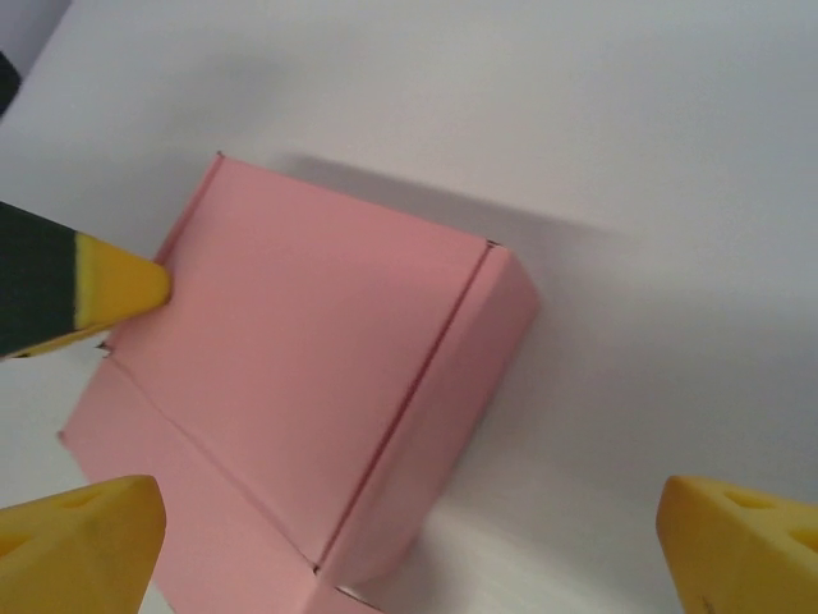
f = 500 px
[INFO] L/R of the paper box at (320, 346) w.r.t. gripper: left
[INFO] forward gap from the jaw tips along the gripper's axis to the paper box at (320, 346) (metres): 0.063
